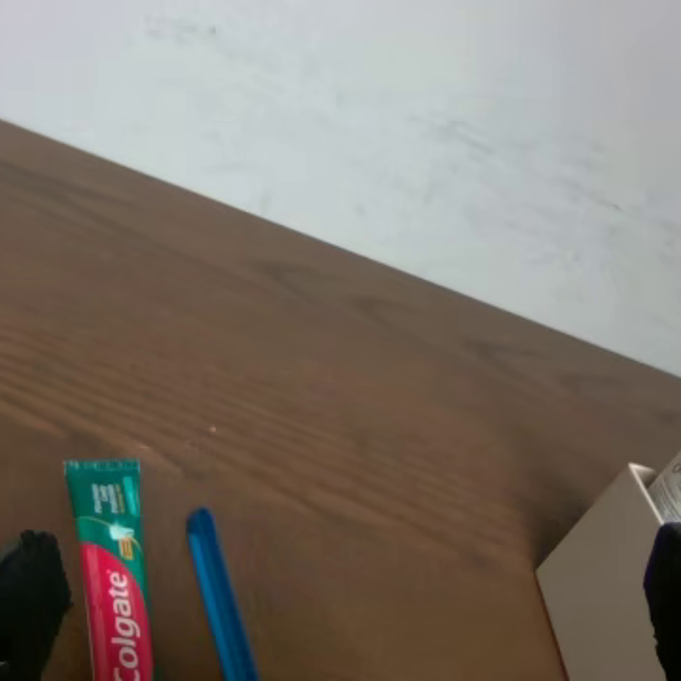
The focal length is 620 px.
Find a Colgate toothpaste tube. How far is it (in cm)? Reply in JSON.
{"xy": [103, 481], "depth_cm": 28.3}
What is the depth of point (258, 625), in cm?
26.6
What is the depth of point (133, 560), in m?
0.25
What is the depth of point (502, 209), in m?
0.59
